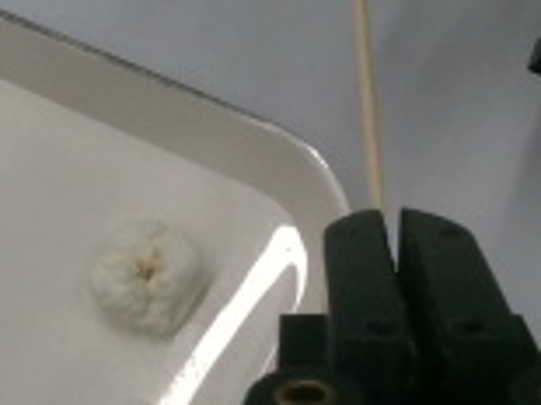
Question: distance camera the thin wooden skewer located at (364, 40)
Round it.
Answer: 19 centimeters.

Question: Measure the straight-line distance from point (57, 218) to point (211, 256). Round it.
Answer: 4 centimeters.

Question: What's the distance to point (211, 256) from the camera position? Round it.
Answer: 17 centimeters.

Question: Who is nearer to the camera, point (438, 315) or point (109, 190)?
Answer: Point (438, 315).

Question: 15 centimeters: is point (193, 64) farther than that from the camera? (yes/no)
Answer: Yes.

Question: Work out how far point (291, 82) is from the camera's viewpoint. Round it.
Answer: 19 centimeters.

